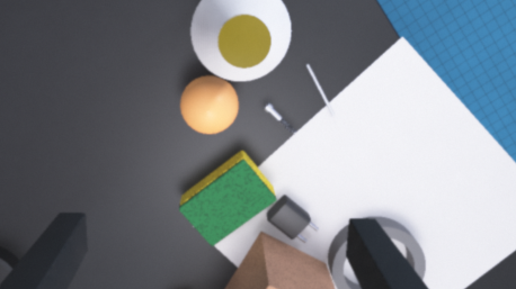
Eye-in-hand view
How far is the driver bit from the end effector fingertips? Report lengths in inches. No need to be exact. About 15 inches
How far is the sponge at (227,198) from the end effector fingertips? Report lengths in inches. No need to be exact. About 14 inches
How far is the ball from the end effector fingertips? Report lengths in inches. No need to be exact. About 12 inches
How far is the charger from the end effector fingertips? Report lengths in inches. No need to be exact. About 16 inches
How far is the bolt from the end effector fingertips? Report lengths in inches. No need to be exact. About 15 inches
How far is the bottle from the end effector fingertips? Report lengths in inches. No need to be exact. About 6 inches
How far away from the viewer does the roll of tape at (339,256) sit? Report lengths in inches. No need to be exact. About 20 inches
